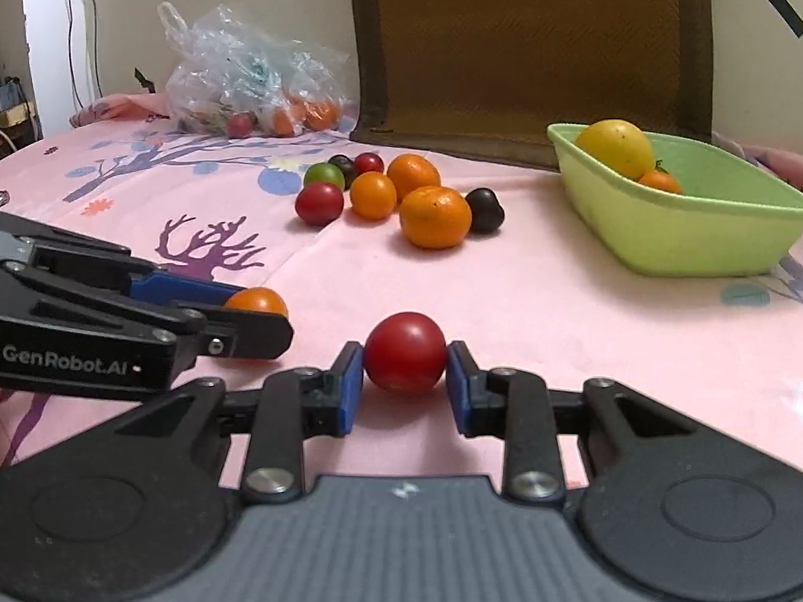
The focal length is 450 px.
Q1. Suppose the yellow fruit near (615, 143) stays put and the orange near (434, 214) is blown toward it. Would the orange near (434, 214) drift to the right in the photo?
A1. yes

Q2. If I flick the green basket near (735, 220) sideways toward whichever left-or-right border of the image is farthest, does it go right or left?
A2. left

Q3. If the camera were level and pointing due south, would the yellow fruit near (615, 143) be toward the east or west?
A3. west

